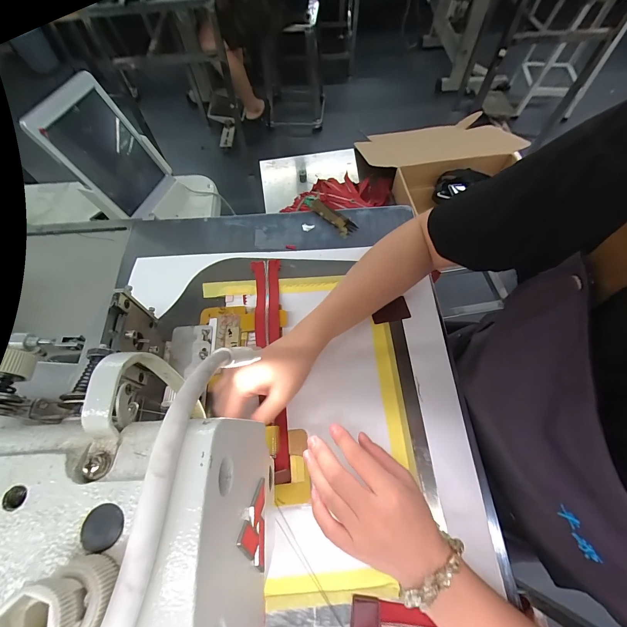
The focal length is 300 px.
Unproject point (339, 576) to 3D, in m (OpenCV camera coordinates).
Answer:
(0.025, 0.254, 0.294)

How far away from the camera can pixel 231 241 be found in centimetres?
47.5

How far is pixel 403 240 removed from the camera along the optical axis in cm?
35.8

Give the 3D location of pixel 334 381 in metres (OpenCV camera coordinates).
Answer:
(0.026, 0.085, 0.377)

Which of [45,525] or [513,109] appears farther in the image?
[513,109]

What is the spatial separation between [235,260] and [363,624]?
438 millimetres

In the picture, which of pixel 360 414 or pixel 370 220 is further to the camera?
pixel 370 220

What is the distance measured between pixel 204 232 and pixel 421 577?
0.495m

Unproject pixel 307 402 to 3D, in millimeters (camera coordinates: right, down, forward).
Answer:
(-7, 108, 369)

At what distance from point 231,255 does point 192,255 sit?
63mm

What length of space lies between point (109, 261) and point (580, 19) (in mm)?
2785

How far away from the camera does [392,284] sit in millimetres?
371

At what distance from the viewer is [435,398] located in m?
0.365

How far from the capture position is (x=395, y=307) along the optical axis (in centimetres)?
40.7

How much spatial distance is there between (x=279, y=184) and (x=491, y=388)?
800mm

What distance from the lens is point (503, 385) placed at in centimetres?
29.2

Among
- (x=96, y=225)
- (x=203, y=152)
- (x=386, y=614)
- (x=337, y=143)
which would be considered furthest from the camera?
(x=337, y=143)

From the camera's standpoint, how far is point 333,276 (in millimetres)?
446

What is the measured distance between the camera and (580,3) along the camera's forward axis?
1.677 meters

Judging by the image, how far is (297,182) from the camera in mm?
906

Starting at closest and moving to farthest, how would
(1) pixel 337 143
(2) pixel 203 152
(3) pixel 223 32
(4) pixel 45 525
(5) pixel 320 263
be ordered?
1. (4) pixel 45 525
2. (5) pixel 320 263
3. (3) pixel 223 32
4. (2) pixel 203 152
5. (1) pixel 337 143

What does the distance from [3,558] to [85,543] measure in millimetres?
24

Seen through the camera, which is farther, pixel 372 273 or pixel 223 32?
pixel 223 32
